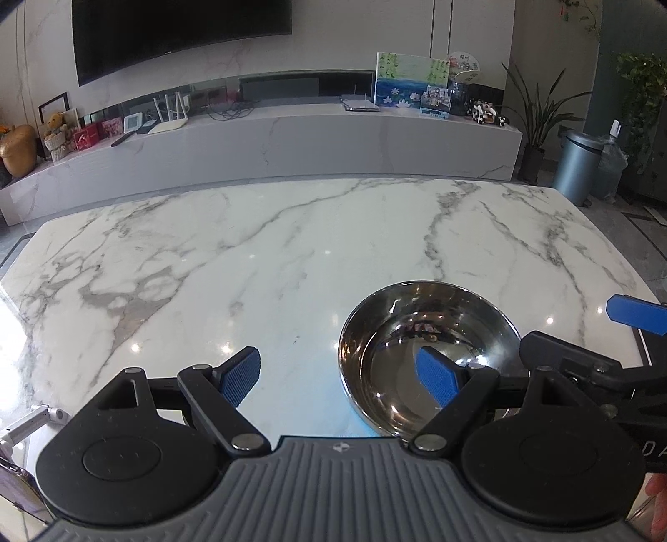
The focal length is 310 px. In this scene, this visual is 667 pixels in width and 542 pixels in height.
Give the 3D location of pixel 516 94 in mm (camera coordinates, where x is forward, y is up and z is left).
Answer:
(1400, 1101, -1059)

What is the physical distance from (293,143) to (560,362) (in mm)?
1448

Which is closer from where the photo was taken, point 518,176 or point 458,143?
point 458,143

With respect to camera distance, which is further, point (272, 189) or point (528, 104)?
point (528, 104)

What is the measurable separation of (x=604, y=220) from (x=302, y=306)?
1.98 metres

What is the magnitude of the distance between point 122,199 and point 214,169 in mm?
597

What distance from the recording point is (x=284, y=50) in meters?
1.24

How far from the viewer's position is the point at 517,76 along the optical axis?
4.300ft

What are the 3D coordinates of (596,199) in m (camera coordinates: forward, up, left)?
(1.539, 0.537, -1.761)

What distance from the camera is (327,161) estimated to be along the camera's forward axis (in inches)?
56.35

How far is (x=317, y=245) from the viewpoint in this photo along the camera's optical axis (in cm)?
38.6

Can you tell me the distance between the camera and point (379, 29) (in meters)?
1.19

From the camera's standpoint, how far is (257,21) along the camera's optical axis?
1045 mm

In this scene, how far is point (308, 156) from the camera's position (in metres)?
1.40

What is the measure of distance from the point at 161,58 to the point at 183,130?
1.660ft

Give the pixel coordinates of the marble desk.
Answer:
[292,258]

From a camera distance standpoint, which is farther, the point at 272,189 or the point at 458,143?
the point at 458,143

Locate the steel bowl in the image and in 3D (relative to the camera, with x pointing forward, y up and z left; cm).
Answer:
(390,361), at (21.3, -5.9, -3.6)

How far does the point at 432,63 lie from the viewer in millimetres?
1306
